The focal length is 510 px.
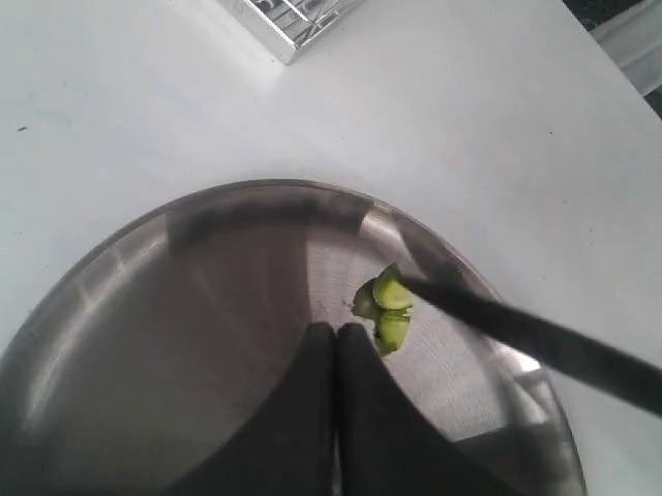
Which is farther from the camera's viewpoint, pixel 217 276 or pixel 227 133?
pixel 227 133

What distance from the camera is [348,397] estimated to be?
8.5 cm

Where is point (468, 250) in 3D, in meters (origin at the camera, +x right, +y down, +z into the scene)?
(0.083, 0.015, 0.305)

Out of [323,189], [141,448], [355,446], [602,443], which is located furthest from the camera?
[602,443]

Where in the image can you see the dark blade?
(517,329)

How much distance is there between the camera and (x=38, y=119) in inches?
8.28

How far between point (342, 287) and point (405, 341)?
4.0 centimetres

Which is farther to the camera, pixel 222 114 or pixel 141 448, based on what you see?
pixel 222 114

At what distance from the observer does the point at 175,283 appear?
0.202 meters

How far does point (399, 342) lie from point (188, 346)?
10.0 cm

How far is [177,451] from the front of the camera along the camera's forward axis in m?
0.179

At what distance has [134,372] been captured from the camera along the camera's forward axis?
18.2 centimetres

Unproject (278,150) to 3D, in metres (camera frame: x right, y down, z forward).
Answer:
(-0.027, -0.039, 0.267)

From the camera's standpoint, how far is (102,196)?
0.684ft

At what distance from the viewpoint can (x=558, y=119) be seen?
43.9 centimetres

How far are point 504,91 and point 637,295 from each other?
0.185 meters

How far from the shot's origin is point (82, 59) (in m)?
0.233

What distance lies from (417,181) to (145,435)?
20.4cm
